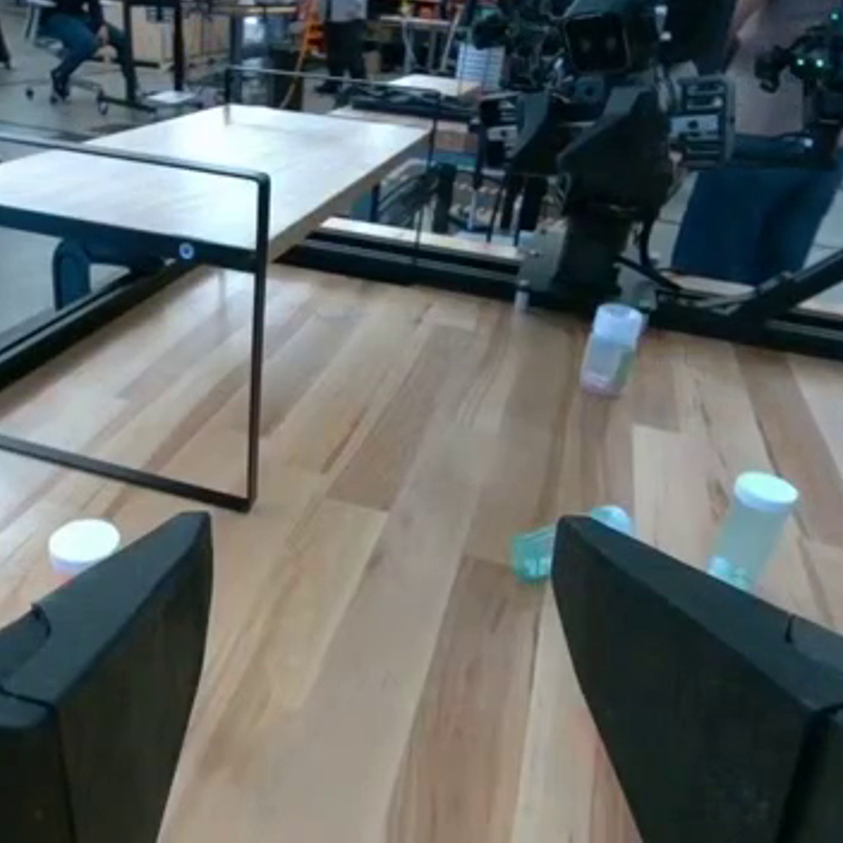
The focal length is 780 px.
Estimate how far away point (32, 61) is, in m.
4.763
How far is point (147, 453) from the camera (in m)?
0.459
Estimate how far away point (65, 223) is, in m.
0.372
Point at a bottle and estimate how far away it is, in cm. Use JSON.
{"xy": [619, 319], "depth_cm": 55.3}
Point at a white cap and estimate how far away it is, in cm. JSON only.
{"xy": [762, 492], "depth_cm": 35.5}
